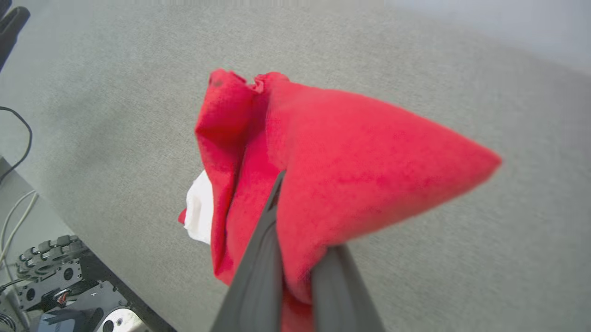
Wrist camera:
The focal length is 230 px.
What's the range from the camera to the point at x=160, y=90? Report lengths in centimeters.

31 cm.

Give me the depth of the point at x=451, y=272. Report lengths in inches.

8 in.

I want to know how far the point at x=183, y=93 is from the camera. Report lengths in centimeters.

30 cm.

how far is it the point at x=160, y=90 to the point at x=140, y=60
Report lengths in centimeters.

8 cm.

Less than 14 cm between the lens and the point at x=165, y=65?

No.

